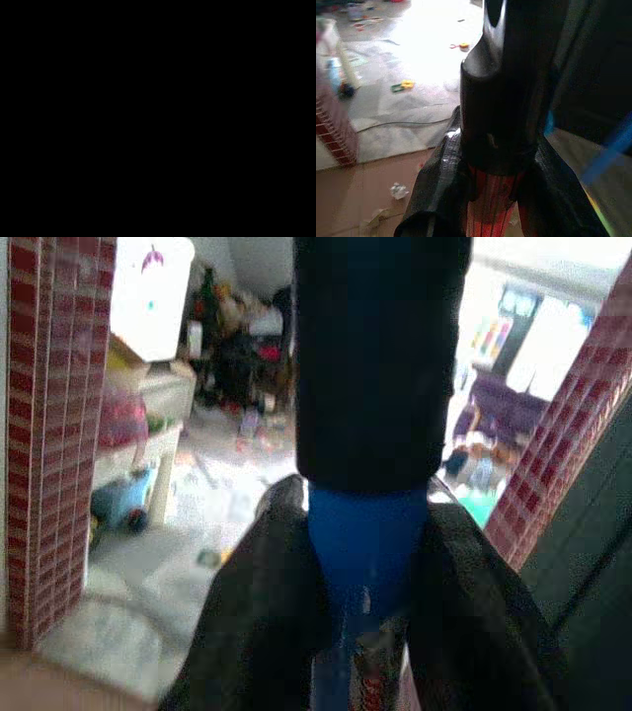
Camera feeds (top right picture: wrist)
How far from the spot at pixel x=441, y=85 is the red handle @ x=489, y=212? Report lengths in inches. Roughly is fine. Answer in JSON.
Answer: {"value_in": 51}
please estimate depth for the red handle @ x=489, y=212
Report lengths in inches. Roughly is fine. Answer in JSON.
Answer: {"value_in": 3}
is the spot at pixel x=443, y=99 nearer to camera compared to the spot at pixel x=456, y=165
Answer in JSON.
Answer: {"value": false}
